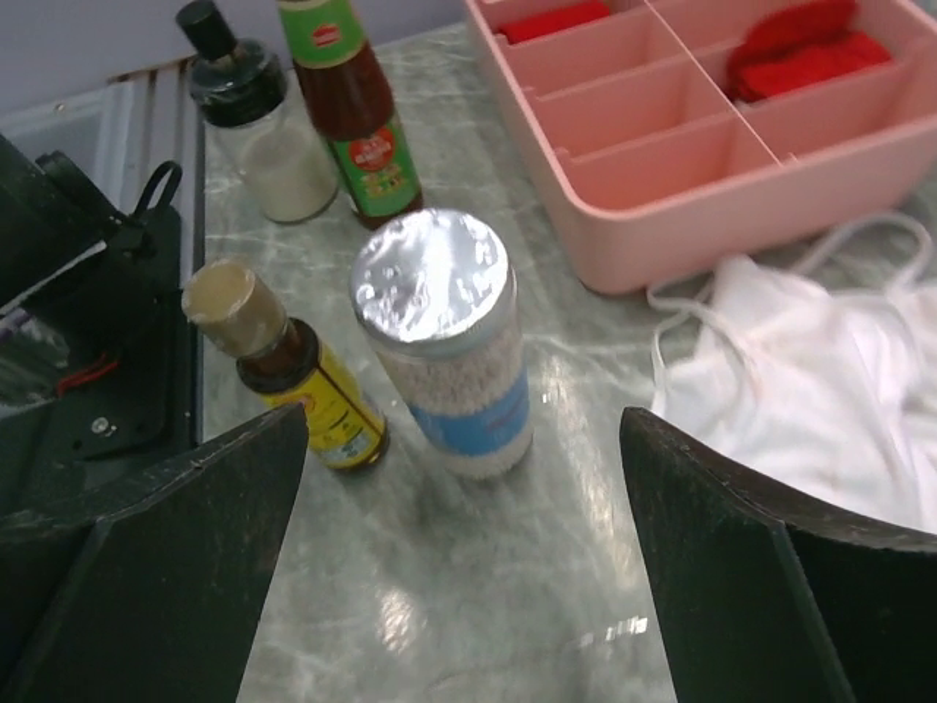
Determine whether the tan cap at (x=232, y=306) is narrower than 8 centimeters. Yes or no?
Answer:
Yes
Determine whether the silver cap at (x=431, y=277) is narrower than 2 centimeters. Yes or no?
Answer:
No
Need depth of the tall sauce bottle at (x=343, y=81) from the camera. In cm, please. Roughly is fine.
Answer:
The tall sauce bottle at (x=343, y=81) lies at roughly 31 centimeters from the camera.
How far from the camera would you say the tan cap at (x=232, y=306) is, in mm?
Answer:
The estimated depth of the tan cap at (x=232, y=306) from the camera is 199 millimeters.
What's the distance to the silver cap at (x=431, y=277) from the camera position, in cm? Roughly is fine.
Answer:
From the lens, the silver cap at (x=431, y=277) is about 20 centimeters away.
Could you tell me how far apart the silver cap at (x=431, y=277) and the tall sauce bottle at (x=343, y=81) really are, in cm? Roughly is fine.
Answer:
Taking depth into account, the silver cap at (x=431, y=277) and the tall sauce bottle at (x=343, y=81) are 18 centimeters apart.
